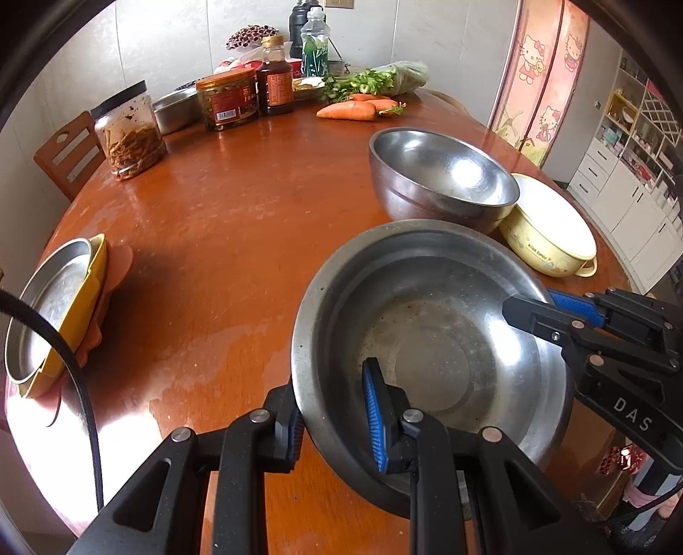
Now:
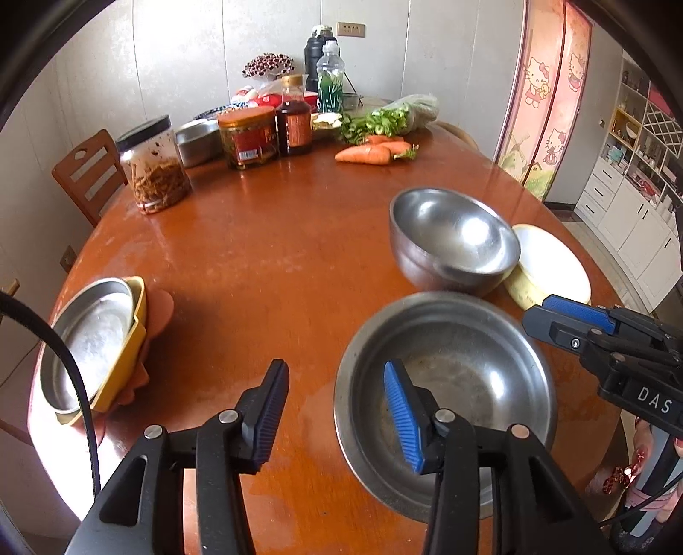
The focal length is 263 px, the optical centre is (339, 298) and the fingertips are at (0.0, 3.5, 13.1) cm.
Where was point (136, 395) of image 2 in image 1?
[89, 357]
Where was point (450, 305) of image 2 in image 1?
[444, 236]
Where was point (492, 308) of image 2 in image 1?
[495, 244]
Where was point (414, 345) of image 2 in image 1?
[400, 285]
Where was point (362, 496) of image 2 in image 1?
[340, 479]
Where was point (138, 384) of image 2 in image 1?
[91, 345]
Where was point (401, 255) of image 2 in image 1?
[384, 190]
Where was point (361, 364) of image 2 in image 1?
[331, 303]
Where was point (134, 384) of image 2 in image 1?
[87, 345]
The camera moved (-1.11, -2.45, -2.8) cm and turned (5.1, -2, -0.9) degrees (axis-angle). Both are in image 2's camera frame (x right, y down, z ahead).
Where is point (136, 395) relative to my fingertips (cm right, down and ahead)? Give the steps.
Same point in image 1: (89, 357)
Lens distortion: too large to triangulate
Estimated depth ≈ 15.7 cm
Right of the camera ≈ -16.7 cm
Down from the camera ≈ 8.0 cm
From the fingertips = (right, down, depth) - fingertips = (-16.7, 8.0, 15.7) - (0.0, 3.5, 13.1) = (-16.7, 4.5, 2.6) cm
Would closing now pinch that exact spot? no
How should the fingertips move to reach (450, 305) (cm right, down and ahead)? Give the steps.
Same point in image 1: (444, 236)
Lens distortion: too large to triangulate
Estimated depth ≈ 16.9 cm
Right of the camera ≈ 7.7 cm
Down from the camera ≈ 0.5 cm
From the fingertips = (right, down, depth) - fingertips = (7.7, 0.5, 16.9) - (0.0, 3.5, 13.1) = (7.7, -3.0, 3.8) cm
Would closing now pinch that exact spot? no
